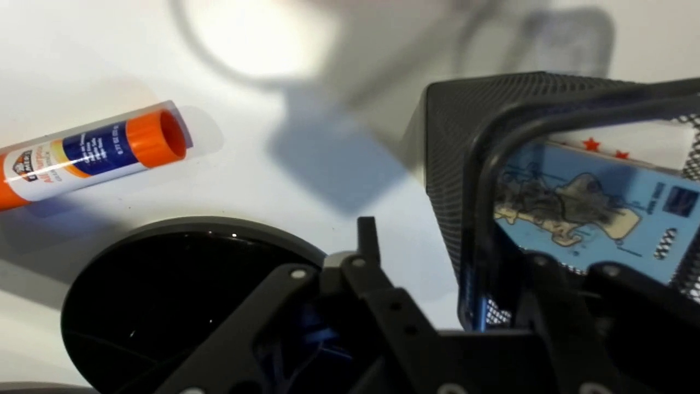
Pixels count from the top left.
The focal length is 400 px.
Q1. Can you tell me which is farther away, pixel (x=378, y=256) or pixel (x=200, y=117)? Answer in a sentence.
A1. That's pixel (x=200, y=117).

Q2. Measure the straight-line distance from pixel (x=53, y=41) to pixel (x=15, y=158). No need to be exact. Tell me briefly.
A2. About 0.06 m, straight-line.

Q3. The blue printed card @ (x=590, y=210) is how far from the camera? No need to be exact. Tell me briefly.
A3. Around 0.17 m.

